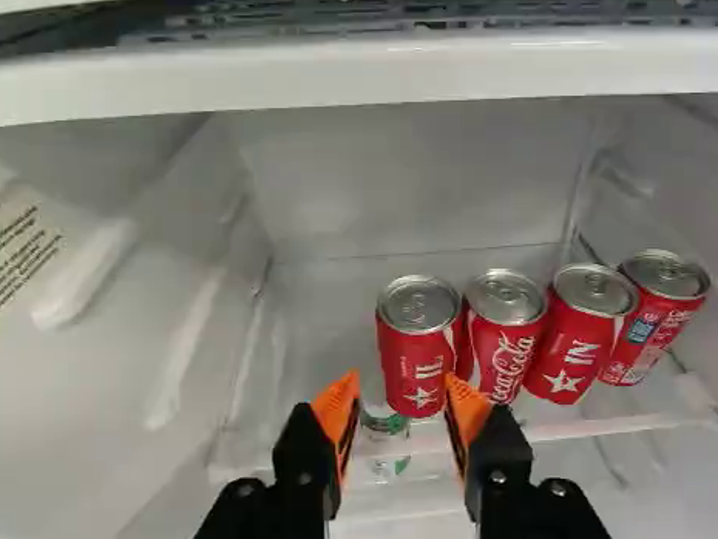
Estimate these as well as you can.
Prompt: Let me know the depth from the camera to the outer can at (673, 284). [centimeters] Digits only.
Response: 24.5

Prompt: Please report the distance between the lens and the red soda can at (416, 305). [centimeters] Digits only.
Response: 23.6

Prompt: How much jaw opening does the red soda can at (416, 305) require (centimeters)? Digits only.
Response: 4.9

